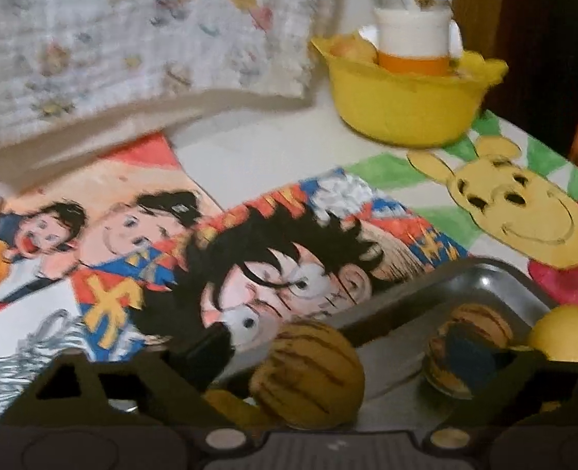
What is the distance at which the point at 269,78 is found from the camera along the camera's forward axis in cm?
40.2

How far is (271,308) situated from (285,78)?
0.935ft

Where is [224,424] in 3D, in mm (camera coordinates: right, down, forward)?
(-13, 35, 65)

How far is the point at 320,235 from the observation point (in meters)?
0.29

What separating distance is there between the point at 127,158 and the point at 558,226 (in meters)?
0.44

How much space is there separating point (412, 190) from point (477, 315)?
0.630 feet

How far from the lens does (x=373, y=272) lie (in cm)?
26.5

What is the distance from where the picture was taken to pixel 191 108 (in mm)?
393

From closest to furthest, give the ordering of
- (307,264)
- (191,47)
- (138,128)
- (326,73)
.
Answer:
1. (307,264)
2. (191,47)
3. (138,128)
4. (326,73)

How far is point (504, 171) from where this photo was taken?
1.192 feet

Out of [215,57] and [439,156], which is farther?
[439,156]

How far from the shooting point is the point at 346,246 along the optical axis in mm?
285

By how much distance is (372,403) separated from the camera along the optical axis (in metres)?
0.18

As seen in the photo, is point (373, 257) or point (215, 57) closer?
point (373, 257)

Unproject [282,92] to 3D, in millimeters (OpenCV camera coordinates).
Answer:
(-10, -165, 425)

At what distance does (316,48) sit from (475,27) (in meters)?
0.22

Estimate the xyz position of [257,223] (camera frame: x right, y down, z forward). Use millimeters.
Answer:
(-25, -9, 305)

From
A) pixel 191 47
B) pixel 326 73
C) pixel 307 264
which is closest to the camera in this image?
pixel 307 264

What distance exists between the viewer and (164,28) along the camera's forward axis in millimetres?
312

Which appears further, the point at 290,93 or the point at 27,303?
the point at 290,93

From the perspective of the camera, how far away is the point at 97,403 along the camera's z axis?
0.07 m

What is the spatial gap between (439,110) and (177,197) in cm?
26.4

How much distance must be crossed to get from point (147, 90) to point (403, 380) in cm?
33.1
